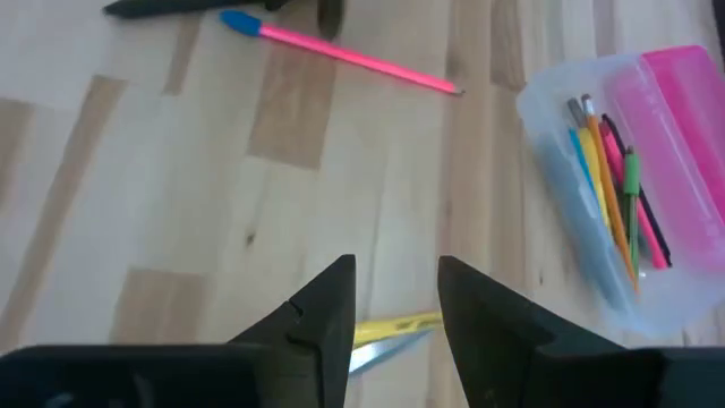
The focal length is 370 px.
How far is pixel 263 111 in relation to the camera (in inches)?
9.13

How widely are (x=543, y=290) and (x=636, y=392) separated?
266mm

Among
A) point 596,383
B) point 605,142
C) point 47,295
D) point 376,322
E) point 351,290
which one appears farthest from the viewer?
point 605,142

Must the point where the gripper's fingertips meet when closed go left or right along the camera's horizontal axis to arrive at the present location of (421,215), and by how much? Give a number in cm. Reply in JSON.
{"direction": "right", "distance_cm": 3.0}

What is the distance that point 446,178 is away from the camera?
27.0 cm

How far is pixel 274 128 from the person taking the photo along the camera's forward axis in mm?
232

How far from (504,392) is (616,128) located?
36.3cm

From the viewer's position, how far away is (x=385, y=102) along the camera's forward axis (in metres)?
0.267

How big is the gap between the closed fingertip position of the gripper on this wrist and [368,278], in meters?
0.125

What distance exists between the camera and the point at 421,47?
0.954ft

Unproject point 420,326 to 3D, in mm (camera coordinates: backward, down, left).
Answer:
(-231, 75, -36)

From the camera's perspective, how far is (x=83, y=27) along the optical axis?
206 millimetres

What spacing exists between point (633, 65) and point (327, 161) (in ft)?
0.961

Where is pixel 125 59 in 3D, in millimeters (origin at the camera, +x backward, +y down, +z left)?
(-210, -85, 136)

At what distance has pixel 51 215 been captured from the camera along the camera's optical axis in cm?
18.1

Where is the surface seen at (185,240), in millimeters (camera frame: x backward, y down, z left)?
(-199, 18, 96)

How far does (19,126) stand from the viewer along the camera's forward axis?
185 millimetres

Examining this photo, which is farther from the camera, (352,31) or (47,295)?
(352,31)

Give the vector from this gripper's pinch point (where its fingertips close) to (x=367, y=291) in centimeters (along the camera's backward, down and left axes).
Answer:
(-12.0, 3.4, 0.8)

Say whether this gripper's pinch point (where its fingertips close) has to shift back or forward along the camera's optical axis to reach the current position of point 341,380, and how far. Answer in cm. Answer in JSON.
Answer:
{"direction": "back", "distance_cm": 2.8}

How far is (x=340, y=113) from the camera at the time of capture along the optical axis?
251 millimetres

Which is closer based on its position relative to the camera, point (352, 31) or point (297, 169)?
point (297, 169)

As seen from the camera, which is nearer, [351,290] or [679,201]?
[351,290]

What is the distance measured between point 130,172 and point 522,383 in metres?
0.210

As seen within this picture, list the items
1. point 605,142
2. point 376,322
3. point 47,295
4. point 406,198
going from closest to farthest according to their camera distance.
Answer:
point 47,295 < point 376,322 < point 406,198 < point 605,142

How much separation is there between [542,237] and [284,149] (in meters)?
0.208

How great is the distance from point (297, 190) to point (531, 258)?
0.606 feet
